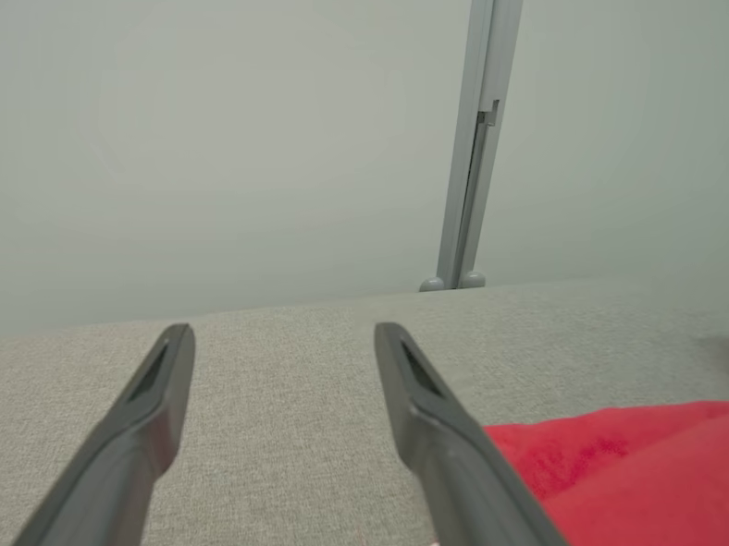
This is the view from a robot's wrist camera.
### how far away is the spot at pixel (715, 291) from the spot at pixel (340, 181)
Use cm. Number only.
43.3

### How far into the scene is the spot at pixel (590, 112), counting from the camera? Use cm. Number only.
71.7

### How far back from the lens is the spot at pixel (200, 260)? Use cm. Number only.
64.6

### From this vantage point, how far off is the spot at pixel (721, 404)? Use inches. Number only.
10.0

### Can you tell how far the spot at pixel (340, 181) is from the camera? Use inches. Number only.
25.8

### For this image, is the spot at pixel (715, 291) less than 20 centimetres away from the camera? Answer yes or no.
no

